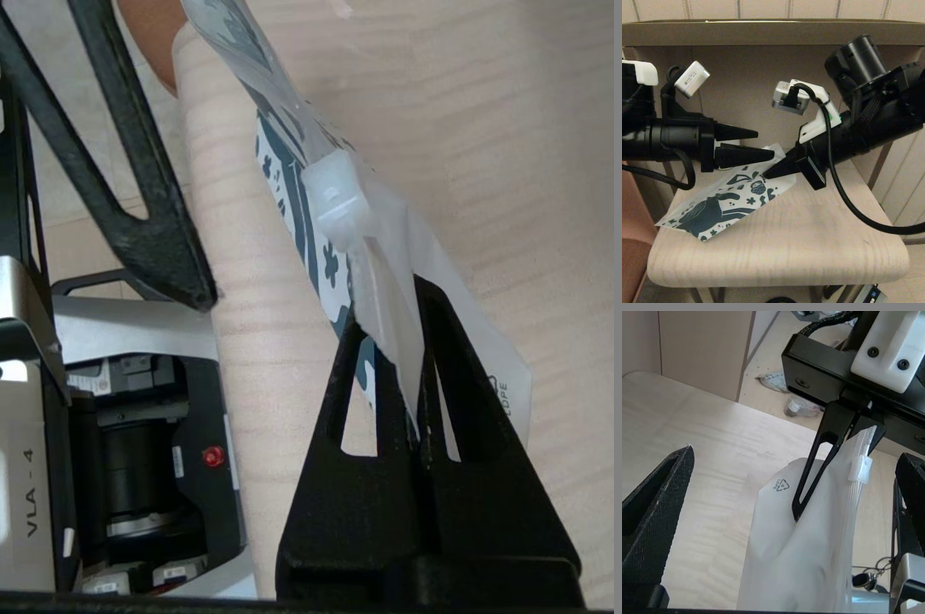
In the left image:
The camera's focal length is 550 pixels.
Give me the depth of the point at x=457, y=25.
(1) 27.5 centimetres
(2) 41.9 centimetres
1
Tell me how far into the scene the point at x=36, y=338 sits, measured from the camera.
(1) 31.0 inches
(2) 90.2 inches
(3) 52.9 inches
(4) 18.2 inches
4
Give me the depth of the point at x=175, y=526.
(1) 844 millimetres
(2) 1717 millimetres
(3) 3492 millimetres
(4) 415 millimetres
1
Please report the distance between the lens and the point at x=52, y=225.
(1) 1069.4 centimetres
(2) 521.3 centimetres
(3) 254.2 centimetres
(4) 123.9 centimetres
4
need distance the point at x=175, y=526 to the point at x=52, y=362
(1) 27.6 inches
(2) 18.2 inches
2
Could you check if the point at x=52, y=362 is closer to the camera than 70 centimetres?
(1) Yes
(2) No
1
